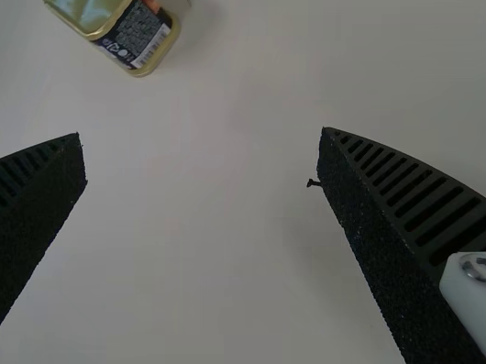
1. how wide the dark label at (127, 33) is?
1.8 in
2. Depth of the pale barcode at (150, 49) from the viewer?
10.0 in
3. Kindly provide the distance between the pale barcode at (150, 49) and the dark label at (127, 33).
0.9 in
